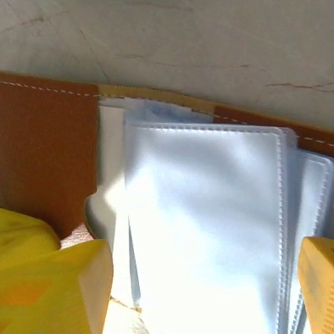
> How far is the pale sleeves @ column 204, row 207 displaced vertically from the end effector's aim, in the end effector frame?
up 7 millimeters
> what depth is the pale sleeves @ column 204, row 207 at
~102 millimeters
